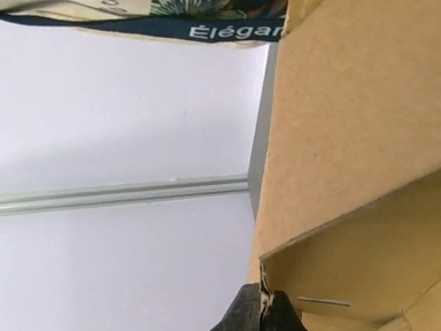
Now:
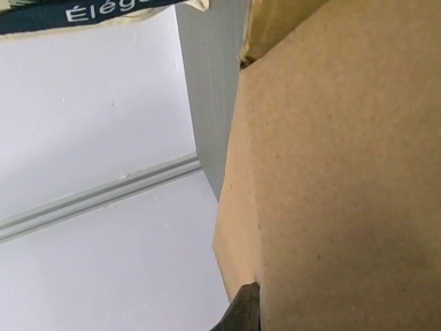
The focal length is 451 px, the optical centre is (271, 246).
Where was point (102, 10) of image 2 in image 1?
[221, 34]
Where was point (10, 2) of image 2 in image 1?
[151, 10]
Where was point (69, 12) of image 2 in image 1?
[194, 28]
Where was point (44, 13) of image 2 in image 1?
[173, 24]
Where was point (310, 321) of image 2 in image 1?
moved
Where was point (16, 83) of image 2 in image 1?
[107, 73]
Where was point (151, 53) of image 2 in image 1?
[233, 76]
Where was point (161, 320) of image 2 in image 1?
[171, 323]
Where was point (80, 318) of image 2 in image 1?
[96, 302]
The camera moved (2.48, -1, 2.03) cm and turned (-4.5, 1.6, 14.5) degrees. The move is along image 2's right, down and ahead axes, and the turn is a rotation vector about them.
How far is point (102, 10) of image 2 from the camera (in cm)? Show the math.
Same point in image 1: (221, 34)
Lens distortion: small
Without the rotation = (221, 34) rotated by (4.5, -1.6, -14.5) degrees = (148, 10)
Parallax in x = 148 - 102 = 46 px
Pixels from centre = 148 - 271 = -123 px
Depth = (focal length × move right - pixels from centre × move ahead) / parallax = (451 × 2.48 - (-123) × 2.03) / 46 = (1118.48 - (-249.69)) / 46 = 1368.17 / 46 = 29.7 cm
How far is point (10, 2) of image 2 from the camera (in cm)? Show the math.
Same point in image 1: (151, 10)
Lens distortion: small
Without the rotation = (151, 10) rotated by (4.5, -1.6, -14.5) degrees = (69, 3)
Parallax in x = 69 - 10 = 59 px
Pixels from centre = 69 - 271 = -202 px
Depth = (focal length × move right - pixels from centre × move ahead) / parallax = (451 × 2.48 - (-202) × 2.03) / 59 = (1118.48 - (-410.06)) / 59 = 1528.54 / 59 = 25.9 cm
